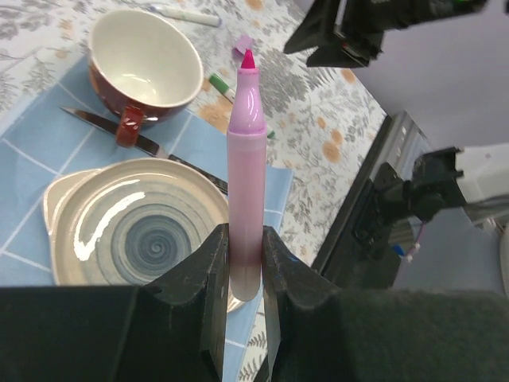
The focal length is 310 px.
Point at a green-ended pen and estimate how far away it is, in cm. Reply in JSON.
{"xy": [215, 79], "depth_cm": 43.5}
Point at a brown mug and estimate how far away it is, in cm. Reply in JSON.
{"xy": [145, 68], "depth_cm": 35.7}
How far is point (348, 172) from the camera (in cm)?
54.1
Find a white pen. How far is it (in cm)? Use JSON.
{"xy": [170, 12], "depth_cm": 43.5}
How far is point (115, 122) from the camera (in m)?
0.34
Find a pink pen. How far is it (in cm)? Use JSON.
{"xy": [246, 135], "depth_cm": 10.5}
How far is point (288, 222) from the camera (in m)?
0.43
